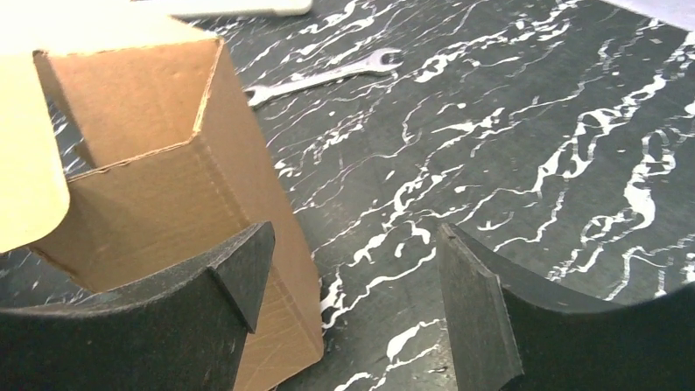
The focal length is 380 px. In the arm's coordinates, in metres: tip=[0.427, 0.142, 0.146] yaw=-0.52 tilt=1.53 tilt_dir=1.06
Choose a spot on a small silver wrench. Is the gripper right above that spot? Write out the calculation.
Small silver wrench: pixel (324, 76)
Going straight down, the gripper lands at: (400, 327)
Gap right in the image ≈ -0.066 m
Gap up in the image ≈ 0.268 m
Image right, in the arm's axes = (cos(yaw), sin(yaw)) = (cos(-0.52), sin(-0.52)) = (0.868, -0.497)
Image up, in the arm's axes = (-sin(yaw), cos(yaw)) = (0.497, 0.868)
Move = gap right × image right + gap up × image up = -0.066 × (0.868, -0.497) + 0.268 × (0.497, 0.868) = (0.076, 0.265) m
Target = tip + move = (0.427, 0.142) + (0.076, 0.265) = (0.503, 0.407) m
Length of the move = √(0.076² + 0.265²) = 0.276 m
Lined up (within 0.02 m)? 0.276 ≥ 0.02, so no
